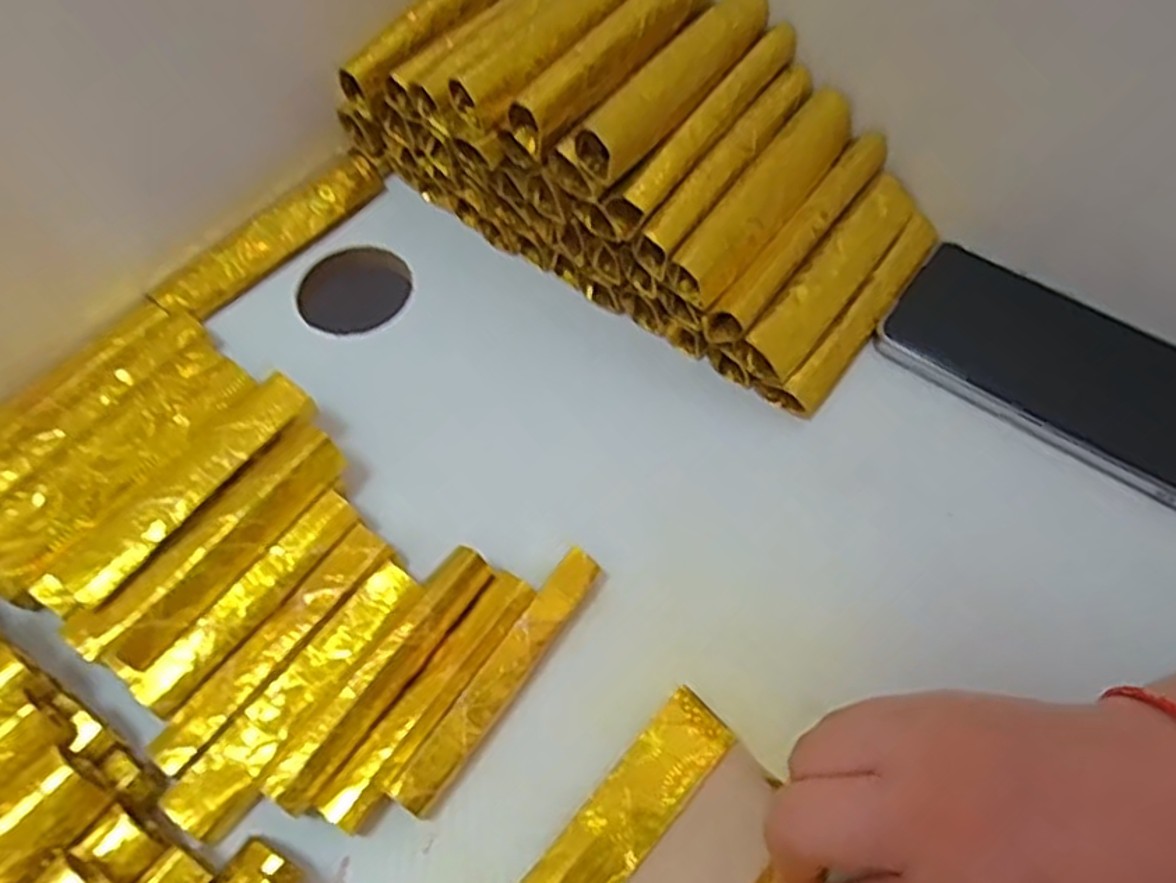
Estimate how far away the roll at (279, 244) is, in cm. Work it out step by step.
Edge pixels: (167, 311), (373, 166)
Actual span: about 13.2 cm
Span in the image = sqrt((373 - 167)^2 + (311 - 166)^2) = 252 px
Focal length: about 870 px
Depth = focal length * actual span / span in the image = 870 * 13.2 / 252 = 45.6 cm
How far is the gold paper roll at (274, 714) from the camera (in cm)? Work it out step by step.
Edge pixels: (412, 579), (180, 828)
Actual span: about 13.0 cm
Span in the image = sqrt((412 - 180)^2 + (828 - 579)^2) = 340 px
Depth = focal length * actual span / span in the image = 870 * 13.0 / 340 = 33.3 cm
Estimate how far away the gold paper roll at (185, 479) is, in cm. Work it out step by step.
Edge pixels: (45, 607), (298, 388)
Actual span: about 13.6 cm
Span in the image = sqrt((298 - 45)^2 + (607 - 388)^2) = 335 px
Depth = focal length * actual span / span in the image = 870 * 13.6 / 335 = 35.3 cm
